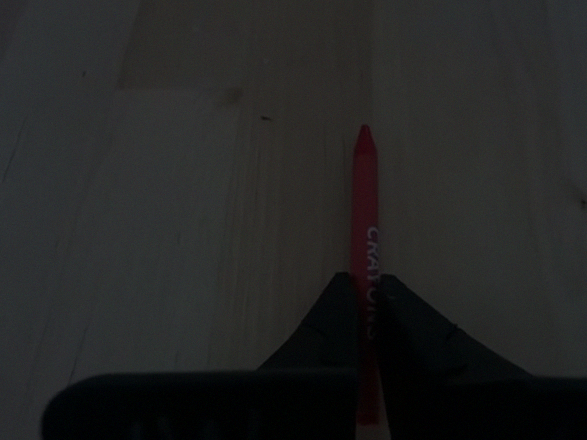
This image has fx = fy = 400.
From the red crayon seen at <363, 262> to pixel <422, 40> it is 80 mm.
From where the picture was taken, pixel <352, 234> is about 104 mm away.
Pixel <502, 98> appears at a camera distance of 118 mm.
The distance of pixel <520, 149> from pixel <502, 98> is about 19 mm.
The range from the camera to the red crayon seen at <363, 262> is 100 mm.
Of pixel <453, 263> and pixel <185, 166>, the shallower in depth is pixel <453, 263>.
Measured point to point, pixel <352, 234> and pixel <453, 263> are 28 mm apart.
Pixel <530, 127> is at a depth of 113 mm.
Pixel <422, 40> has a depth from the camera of 129 mm.
